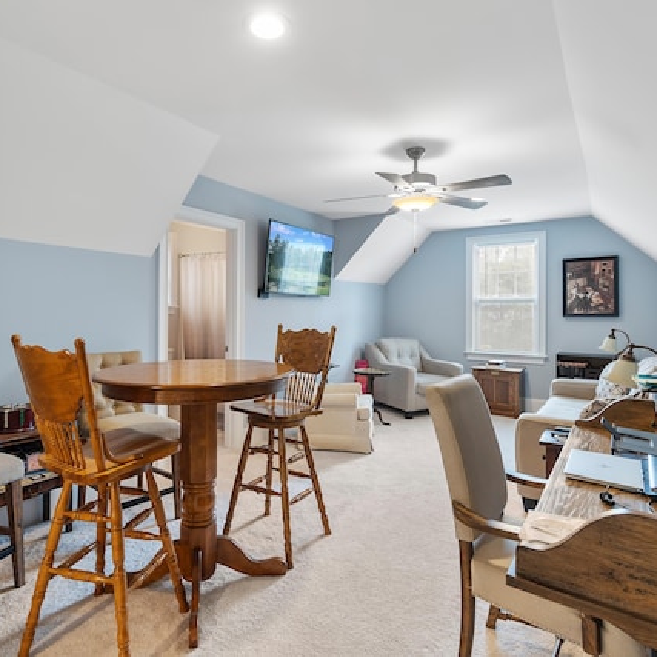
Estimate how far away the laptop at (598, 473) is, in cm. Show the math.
Opposite edges: (565, 463), (643, 477)
Real size ≈ 23.9 cm
Size in pixels = √((643 − 565)² + (477 − 463)²) = 79 px
Focal length ≈ 470 px
Distance from the camera = focal length × real size / size in pixels = 470 × 23.9 / 79 = 142.2 cm
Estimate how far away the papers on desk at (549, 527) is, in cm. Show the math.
Opposite edges: (524, 519), (581, 527)
Real size ≈ 12.7 cm
Size in pixels = √((581 − 524)² + (527 − 519)²) = 58 px
Distance from the camera = focal length × real size / size in pixels = 470 × 12.7 / 58 = 102.9 cm
